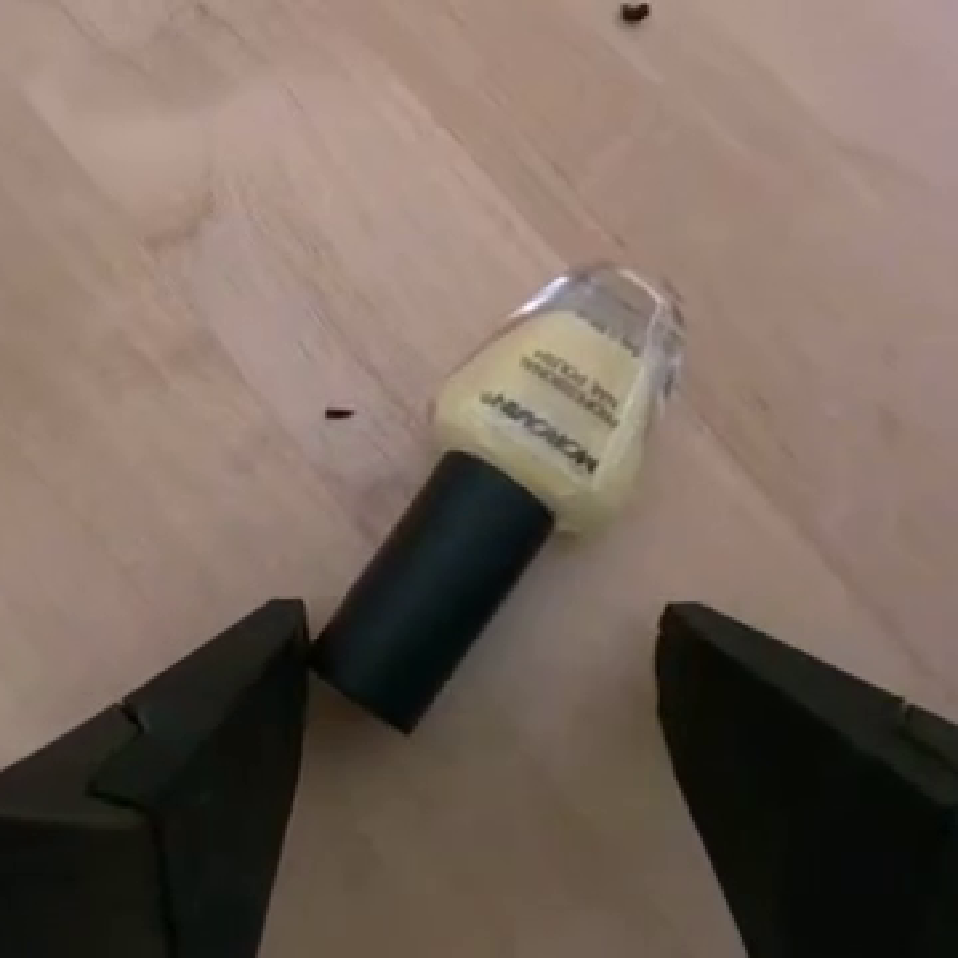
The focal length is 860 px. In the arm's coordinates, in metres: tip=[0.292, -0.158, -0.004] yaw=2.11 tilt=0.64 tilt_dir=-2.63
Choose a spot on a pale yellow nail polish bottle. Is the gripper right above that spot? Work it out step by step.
Pale yellow nail polish bottle: pixel (528, 453)
Spot straight below the gripper: (476, 630)
Gap right in the picture ≈ 0.004 m
Gap up in the picture ≈ 0.019 m
Picture right, in the arm's axes = (cos(yaw), sin(yaw)) = (cos(2.11), sin(2.11)) = (-0.513, 0.858)
Picture up, in the arm's axes = (-sin(yaw), cos(yaw)) = (-0.858, -0.513)
Move = gap right × picture right + gap up × picture up = 0.004 × (-0.513, 0.858) + 0.019 × (-0.858, -0.513) = (-0.018, -0.006) m
Target = tip + move = (0.292, -0.158) + (-0.018, -0.006) = (0.274, -0.164) m
Length of the move = √((-0.018)² + (-0.006)²) = 0.019 m
Lined up (within 0.02 m)? 0.019 < 0.02, so yes
